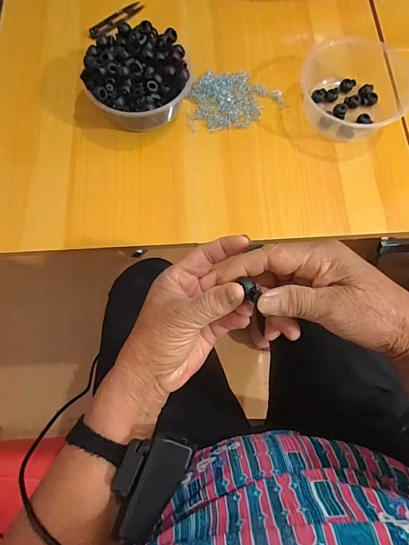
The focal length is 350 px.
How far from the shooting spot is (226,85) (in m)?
0.504

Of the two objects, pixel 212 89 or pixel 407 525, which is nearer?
pixel 407 525

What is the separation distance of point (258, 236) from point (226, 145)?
14.1 centimetres

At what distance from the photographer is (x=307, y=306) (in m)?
0.245

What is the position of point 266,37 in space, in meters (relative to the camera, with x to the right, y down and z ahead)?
(0.097, -0.367, 0.547)

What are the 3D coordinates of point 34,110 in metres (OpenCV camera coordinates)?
(-0.247, -0.235, 0.508)

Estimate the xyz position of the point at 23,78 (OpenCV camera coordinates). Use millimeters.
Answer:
(-272, -292, 525)

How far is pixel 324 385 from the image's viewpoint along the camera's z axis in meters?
0.404

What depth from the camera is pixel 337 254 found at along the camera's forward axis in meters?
0.249

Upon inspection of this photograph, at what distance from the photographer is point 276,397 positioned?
1.510ft

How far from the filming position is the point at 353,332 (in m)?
0.239

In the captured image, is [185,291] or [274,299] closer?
[274,299]

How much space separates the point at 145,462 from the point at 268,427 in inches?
9.43

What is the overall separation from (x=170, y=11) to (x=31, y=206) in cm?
38.7

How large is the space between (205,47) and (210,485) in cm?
58.4

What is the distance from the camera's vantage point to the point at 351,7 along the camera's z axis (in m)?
0.555

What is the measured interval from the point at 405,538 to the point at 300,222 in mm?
328

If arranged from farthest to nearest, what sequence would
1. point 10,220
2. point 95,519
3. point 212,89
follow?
1. point 212,89
2. point 10,220
3. point 95,519

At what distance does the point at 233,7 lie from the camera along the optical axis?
0.564 m

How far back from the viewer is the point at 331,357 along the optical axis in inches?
15.85

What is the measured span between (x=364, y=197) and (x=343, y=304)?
0.277 meters

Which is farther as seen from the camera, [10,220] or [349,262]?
[10,220]

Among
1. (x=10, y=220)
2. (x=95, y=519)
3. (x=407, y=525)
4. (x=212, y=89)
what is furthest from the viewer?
(x=212, y=89)
